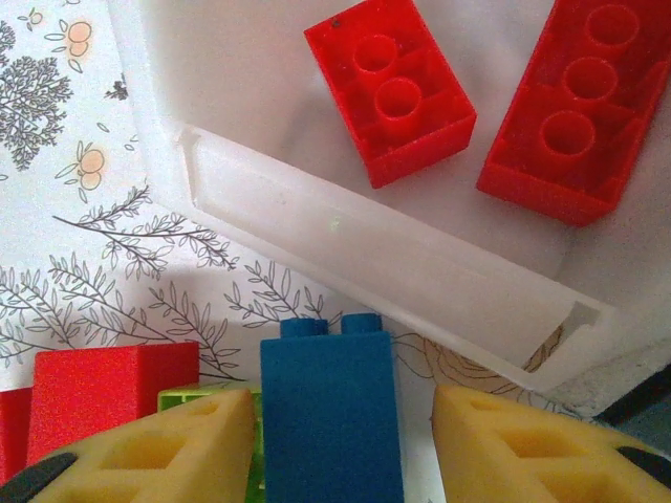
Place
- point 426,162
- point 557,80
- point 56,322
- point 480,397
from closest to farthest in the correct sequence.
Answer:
point 480,397 → point 557,80 → point 426,162 → point 56,322

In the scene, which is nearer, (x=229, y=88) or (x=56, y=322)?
(x=229, y=88)

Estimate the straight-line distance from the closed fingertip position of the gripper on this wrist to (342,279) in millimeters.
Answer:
29

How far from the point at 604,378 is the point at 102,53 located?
0.660 ft

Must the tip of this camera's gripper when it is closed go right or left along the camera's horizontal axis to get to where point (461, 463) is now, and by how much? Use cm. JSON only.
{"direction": "right", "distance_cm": 2.1}

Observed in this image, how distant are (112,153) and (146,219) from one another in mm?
32

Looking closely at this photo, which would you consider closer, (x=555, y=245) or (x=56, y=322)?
(x=555, y=245)

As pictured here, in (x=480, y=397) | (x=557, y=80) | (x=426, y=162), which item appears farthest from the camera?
(x=426, y=162)

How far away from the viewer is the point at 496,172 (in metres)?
0.107

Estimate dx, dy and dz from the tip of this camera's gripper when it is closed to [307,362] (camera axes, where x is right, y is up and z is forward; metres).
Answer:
(-0.008, 0.010, 0.003)

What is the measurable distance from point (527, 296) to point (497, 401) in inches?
0.85

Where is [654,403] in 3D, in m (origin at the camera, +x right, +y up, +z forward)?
(0.059, -0.028, 0.075)

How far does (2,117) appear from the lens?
0.552 ft

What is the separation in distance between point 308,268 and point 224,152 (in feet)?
0.111

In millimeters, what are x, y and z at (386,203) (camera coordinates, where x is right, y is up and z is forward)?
(15, 15, 129)

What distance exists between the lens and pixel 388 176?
12.5 cm

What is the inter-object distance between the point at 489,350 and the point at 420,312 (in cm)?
1.7

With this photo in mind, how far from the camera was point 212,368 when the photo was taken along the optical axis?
0.435 feet

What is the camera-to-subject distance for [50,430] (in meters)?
0.104

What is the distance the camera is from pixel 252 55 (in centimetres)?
10.9

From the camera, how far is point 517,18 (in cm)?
13.3

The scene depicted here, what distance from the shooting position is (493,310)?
84mm

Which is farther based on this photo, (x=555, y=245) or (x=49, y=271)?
(x=49, y=271)

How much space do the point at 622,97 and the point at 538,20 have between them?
4.9 centimetres

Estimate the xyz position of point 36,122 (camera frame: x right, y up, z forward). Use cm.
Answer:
(-12.3, 5.3, 16.5)

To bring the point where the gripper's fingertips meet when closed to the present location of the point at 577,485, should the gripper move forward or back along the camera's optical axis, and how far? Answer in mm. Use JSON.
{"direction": "back", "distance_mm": 34}

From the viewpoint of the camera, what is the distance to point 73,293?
0.483 ft
